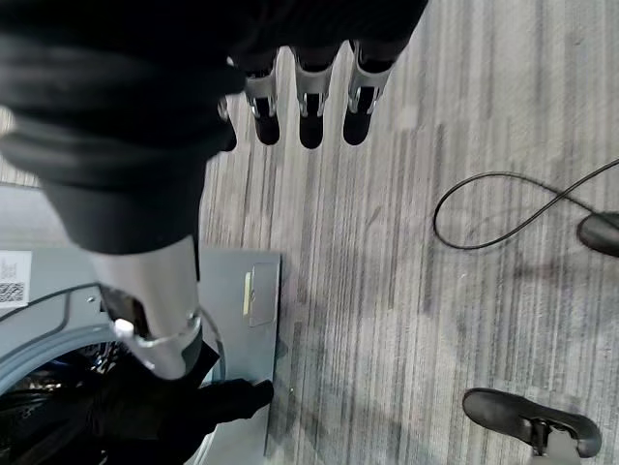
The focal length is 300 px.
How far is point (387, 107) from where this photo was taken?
2.162 feet

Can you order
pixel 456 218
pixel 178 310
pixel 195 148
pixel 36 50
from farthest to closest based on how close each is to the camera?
pixel 456 218
pixel 178 310
pixel 195 148
pixel 36 50

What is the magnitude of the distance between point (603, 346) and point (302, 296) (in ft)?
1.67

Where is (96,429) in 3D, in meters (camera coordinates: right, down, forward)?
(-0.252, 0.233, 0.389)

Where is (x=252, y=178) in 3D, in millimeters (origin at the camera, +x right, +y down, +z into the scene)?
(-119, -193, 870)

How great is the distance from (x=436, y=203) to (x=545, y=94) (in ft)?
0.78

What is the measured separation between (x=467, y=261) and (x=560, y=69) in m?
0.34

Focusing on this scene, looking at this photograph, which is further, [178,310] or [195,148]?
[178,310]

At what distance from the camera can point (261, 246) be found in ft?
2.66

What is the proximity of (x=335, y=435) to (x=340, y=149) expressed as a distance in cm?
61.8

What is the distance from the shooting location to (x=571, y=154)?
1.569 ft

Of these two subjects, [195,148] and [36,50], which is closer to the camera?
[36,50]

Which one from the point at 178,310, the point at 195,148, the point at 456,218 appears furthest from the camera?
the point at 456,218

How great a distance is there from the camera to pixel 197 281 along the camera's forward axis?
0.10 m

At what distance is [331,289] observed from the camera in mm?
672

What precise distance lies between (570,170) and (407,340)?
0.38 m

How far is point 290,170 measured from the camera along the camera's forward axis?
791 mm

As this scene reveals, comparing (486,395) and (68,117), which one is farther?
(486,395)

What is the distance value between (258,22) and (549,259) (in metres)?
0.59

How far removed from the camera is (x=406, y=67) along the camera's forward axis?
647 millimetres

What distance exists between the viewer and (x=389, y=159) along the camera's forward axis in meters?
0.64

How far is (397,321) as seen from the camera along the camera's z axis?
0.59m

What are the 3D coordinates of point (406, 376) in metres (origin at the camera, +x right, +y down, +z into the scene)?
(0.209, 0.242, 0.569)
